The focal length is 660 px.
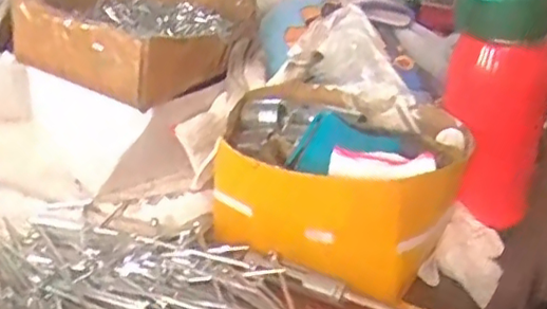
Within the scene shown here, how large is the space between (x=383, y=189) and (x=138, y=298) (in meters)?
0.181

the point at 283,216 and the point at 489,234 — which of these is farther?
the point at 489,234

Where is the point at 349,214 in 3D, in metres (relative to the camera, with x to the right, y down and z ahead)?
(0.050, 0.039, 0.429)

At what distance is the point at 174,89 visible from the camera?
0.539 m

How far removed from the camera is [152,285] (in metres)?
0.455

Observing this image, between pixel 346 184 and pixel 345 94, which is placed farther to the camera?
pixel 345 94

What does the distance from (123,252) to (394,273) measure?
0.194 m

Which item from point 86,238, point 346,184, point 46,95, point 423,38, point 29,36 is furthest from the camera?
point 423,38

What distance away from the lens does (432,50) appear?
2.398 feet

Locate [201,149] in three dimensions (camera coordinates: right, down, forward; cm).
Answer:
(-6.2, -0.4, 56.7)

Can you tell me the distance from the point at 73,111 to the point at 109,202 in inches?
3.63

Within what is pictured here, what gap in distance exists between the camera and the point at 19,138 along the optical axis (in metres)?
0.635

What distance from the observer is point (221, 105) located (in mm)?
571

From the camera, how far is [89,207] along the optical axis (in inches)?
21.35

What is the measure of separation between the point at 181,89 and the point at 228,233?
13.0cm

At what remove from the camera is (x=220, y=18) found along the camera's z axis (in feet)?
2.088

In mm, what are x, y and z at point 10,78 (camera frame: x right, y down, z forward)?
(-249, -71, 630)

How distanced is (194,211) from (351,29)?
0.198m

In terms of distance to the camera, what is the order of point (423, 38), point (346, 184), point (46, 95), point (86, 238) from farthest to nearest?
point (423, 38) → point (46, 95) → point (86, 238) → point (346, 184)

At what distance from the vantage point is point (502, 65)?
0.509m

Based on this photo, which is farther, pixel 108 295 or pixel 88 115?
pixel 88 115

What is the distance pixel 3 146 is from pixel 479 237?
1.442ft

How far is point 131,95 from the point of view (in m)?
0.510
